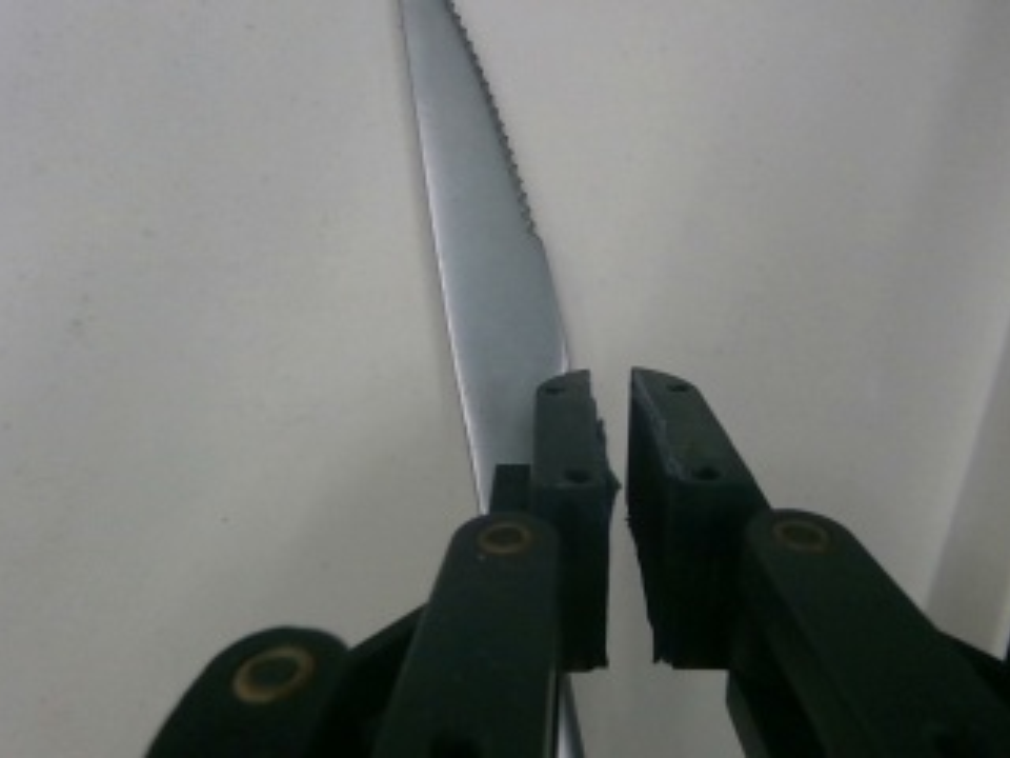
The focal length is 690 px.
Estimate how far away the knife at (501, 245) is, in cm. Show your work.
True size ~ 2.0 cm
Edge pixels: (436, 257), (538, 239)
Size in the image = sqrt((538 - 436)**2 + (257 - 239)**2) = 104 px
Depth = focal length * true size / size in the image = 690 * 2.0 / 104 = 13.3 cm
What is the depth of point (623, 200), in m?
0.140
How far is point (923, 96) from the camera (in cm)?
15.5
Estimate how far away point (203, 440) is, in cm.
12.0
